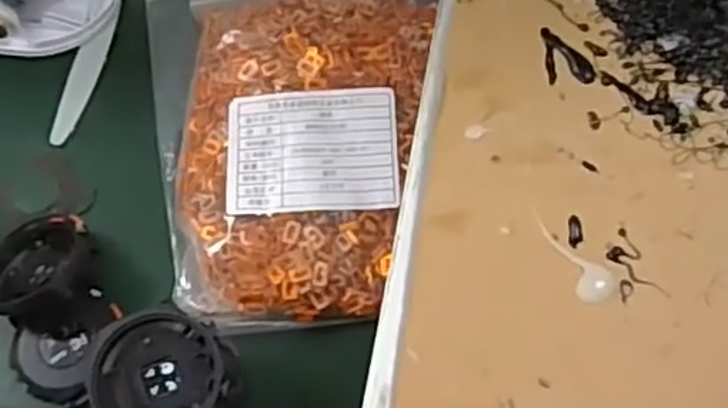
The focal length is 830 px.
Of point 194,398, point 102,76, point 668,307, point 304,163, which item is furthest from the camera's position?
point 102,76

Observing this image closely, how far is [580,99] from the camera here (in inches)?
9.75

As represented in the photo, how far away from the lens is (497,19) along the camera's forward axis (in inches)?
10.27

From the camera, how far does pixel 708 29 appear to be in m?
0.251

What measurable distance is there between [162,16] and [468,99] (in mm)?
256

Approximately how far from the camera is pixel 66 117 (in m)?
0.428

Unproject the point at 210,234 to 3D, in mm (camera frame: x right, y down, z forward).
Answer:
(-70, 14, 384)

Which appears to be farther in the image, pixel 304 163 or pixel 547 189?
pixel 304 163

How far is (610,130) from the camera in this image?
243mm

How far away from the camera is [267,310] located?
1.217ft

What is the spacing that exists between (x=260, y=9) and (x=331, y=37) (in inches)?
1.70

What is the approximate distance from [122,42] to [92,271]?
0.130 meters

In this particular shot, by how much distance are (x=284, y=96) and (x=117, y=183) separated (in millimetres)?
96

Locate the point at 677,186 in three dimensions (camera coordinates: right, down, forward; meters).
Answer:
(0.090, -0.005, 0.234)

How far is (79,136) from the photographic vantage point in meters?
0.424

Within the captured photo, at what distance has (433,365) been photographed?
0.718 feet

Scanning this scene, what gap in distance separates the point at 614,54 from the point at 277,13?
0.686ft

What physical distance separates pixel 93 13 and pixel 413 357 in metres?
0.314

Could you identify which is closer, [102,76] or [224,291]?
[224,291]

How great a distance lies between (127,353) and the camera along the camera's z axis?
31.3 centimetres

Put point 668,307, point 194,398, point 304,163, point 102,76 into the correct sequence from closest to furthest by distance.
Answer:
point 668,307, point 194,398, point 304,163, point 102,76

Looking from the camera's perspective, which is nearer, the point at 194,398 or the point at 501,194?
the point at 501,194

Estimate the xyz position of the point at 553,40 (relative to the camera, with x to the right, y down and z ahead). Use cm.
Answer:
(6.0, -5.2, 25.7)
